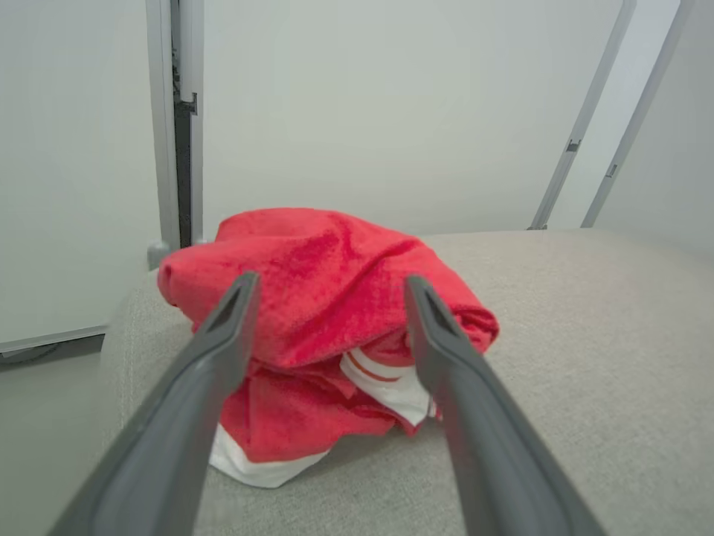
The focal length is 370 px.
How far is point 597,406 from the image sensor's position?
28.8 centimetres

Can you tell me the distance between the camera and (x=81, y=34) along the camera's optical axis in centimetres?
45.2

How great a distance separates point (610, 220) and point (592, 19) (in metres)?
0.56

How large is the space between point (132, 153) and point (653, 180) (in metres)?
1.26

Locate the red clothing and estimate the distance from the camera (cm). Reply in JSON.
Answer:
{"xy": [323, 245], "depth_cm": 18.8}

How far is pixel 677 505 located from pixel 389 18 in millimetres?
775

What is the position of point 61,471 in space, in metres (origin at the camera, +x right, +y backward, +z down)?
(-0.441, -0.500, 0.304)

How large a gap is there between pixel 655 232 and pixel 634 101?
380 mm

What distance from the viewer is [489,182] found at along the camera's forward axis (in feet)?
3.55

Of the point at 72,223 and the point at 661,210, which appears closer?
the point at 72,223

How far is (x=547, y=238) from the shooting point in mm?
628

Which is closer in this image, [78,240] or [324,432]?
[324,432]

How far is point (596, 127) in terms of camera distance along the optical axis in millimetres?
1150

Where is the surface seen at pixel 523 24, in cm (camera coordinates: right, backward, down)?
(38.9, -85.0, -57.0)

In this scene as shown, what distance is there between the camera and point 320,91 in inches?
26.59

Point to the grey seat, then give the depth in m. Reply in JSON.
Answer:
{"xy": [605, 334], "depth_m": 0.385}

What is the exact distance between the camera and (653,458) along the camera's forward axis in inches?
10.01

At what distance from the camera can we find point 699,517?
8.73 inches

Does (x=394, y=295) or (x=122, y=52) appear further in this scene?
(x=122, y=52)
